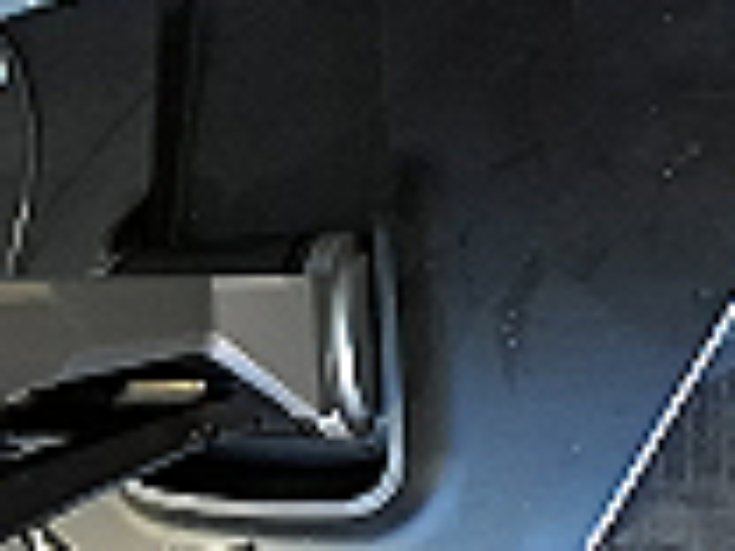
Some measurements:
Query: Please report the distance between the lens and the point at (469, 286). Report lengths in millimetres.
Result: About 395 mm.
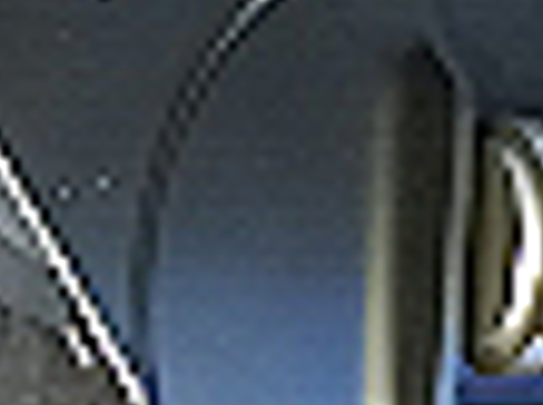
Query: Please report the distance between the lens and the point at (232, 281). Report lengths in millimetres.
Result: About 428 mm.
